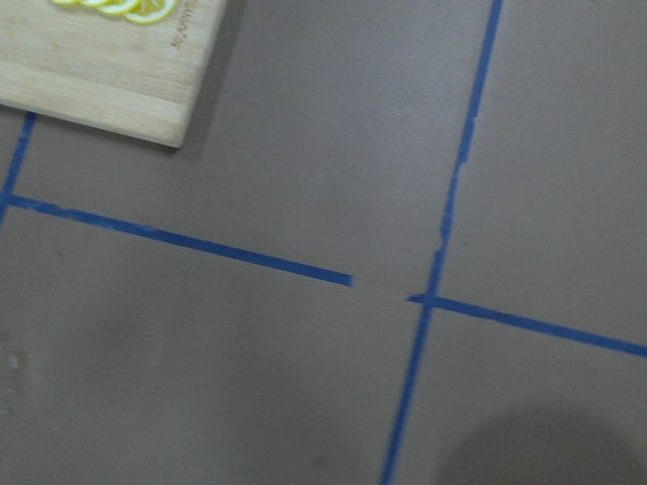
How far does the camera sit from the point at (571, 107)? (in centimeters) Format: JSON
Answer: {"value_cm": 44.9}
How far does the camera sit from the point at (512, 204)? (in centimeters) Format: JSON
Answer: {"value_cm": 43.6}
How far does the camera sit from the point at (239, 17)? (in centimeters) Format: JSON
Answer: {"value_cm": 44.9}
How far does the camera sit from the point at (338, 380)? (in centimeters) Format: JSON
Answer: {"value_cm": 41.3}
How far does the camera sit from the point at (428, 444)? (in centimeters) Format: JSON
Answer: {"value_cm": 40.8}
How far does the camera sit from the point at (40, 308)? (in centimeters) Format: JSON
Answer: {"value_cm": 41.1}
